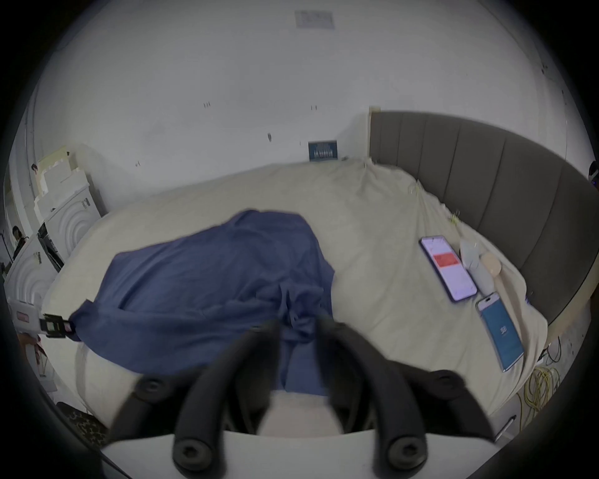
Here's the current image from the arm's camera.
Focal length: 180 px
How much further from the lens than the surface at (295, 268) is the surface at (436, 164)?
~11.8cm

What's the range from the camera to the surface at (453, 218)?
~35.2cm

Tell me the distance from the viewpoint to the surface at (173, 180).
~96.2cm

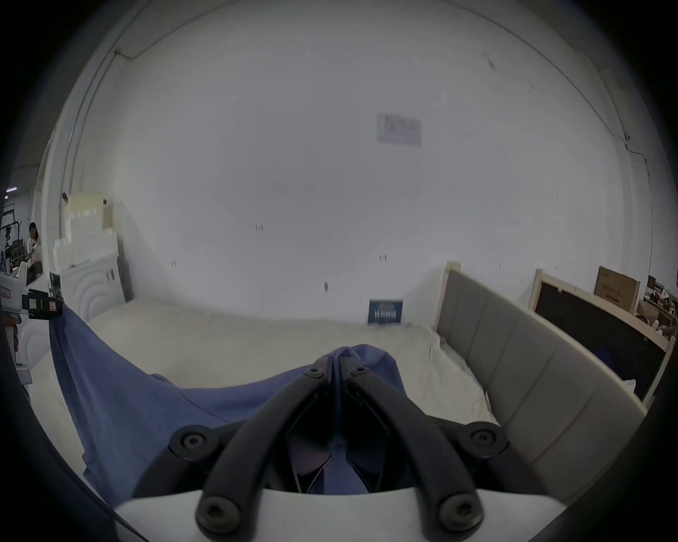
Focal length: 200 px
What's the range from the camera to the surface at (214, 115)?
~75.4cm

Tell me the distance from the viewpoint to the surface at (402, 302).
~100.5cm

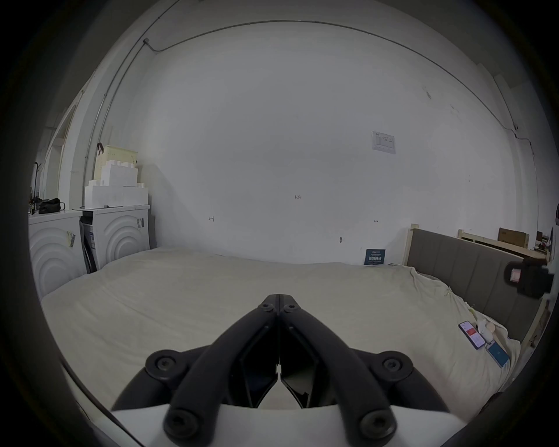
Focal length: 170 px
What's the range from the camera to the surface at (175, 176)?
~118.7cm

Tell me the distance from the viewpoint to the surface at (183, 207).
~121.0cm

